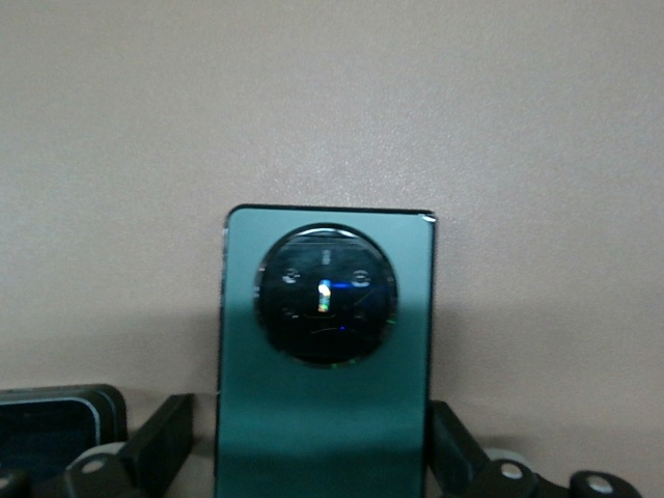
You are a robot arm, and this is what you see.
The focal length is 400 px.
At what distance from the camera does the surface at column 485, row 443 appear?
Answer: 14.1cm
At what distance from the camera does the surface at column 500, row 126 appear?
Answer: 14.3cm
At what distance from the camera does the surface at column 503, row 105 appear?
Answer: 14.3cm
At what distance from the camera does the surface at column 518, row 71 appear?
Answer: 14.3cm
